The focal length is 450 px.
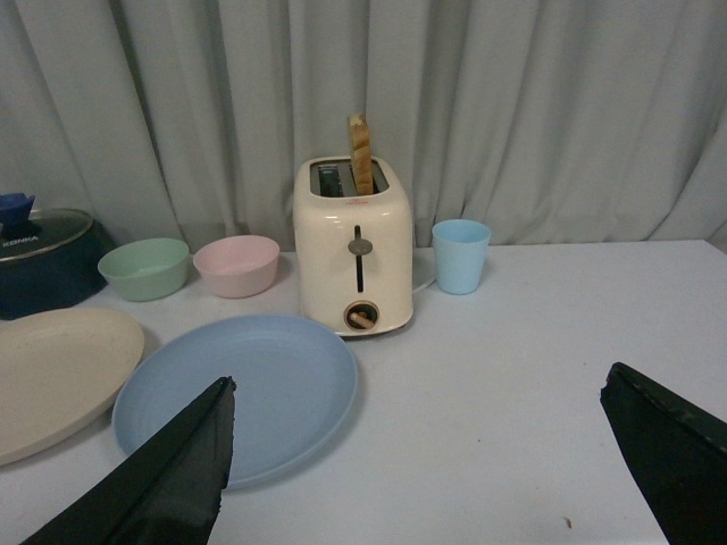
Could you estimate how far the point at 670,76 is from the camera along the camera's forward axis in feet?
1.944

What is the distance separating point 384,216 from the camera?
1.527 ft

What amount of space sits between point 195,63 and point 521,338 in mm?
516

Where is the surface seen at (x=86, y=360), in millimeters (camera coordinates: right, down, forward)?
(-313, 93, 506)

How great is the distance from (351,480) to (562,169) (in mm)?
522

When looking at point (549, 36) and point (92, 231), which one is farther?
point (92, 231)

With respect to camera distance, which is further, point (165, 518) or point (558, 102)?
point (558, 102)

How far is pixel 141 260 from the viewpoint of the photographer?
26.26 inches

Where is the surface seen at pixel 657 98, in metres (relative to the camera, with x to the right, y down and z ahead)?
(0.399, -0.246, 0.611)

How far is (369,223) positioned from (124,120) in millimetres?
375

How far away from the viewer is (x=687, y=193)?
2.242 ft

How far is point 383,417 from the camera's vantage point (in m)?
0.431

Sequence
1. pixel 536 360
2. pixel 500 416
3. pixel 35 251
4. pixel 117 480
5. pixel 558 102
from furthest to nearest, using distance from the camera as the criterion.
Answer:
pixel 558 102 → pixel 35 251 → pixel 536 360 → pixel 500 416 → pixel 117 480

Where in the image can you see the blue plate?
[239, 392]

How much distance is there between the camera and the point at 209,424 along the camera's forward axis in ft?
0.279

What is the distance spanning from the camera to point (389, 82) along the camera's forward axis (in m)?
0.573

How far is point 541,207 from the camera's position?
69.5cm

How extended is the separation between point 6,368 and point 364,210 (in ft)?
1.416
